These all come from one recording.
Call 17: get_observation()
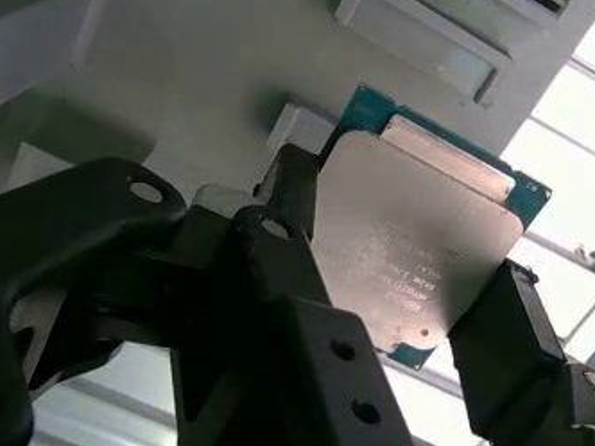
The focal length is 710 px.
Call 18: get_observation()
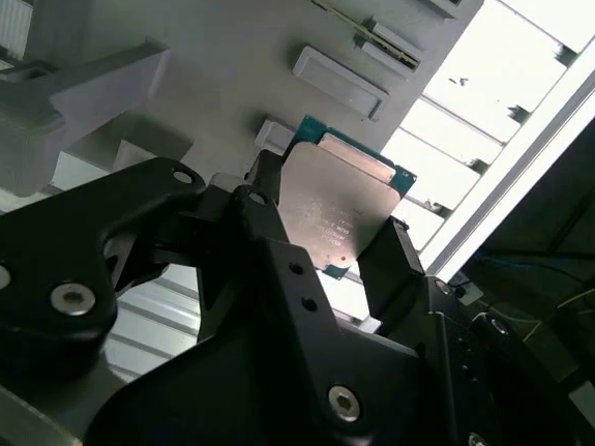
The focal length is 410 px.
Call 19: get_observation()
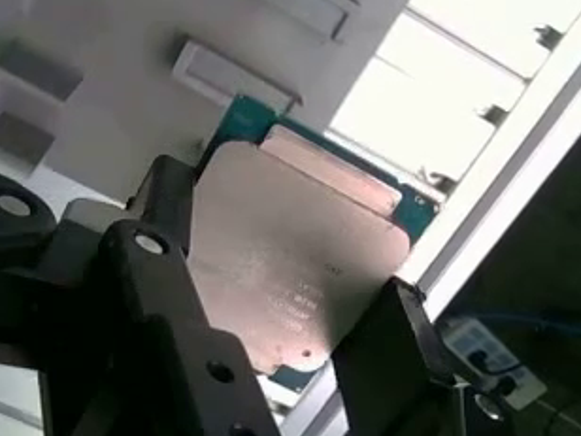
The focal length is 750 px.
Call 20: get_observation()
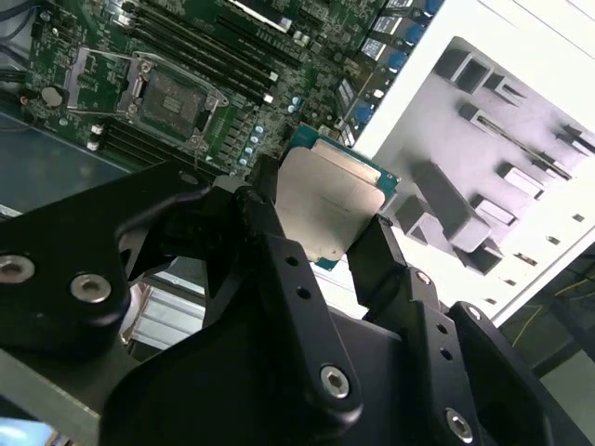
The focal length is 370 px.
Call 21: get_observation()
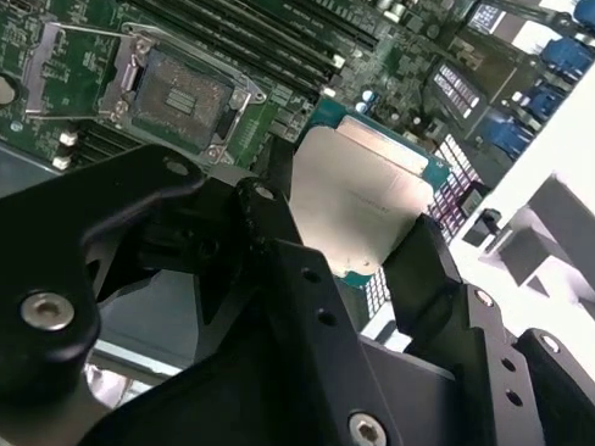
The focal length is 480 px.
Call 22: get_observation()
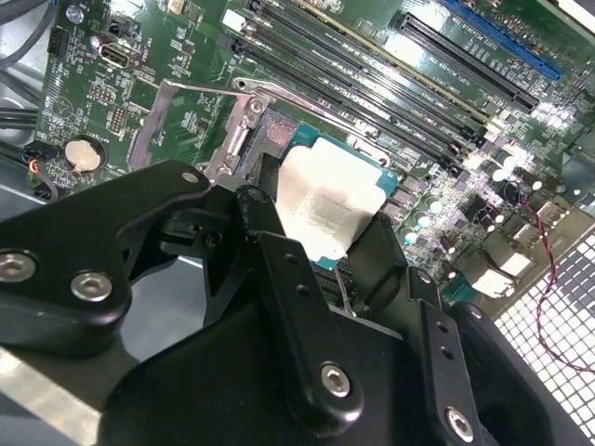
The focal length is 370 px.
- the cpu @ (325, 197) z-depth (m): 0.143
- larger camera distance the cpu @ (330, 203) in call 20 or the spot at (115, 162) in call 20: spot at (115, 162) in call 20
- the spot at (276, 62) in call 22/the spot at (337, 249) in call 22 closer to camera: spot at (337, 249) in call 22
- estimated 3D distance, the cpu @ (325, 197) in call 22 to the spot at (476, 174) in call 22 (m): 0.136
